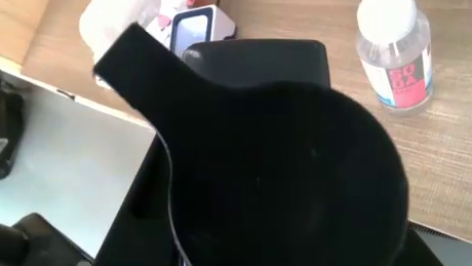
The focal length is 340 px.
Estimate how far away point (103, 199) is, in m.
1.752
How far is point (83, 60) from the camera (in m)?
0.824
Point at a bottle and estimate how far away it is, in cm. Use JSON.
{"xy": [393, 40], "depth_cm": 24.1}
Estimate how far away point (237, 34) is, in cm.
57.5
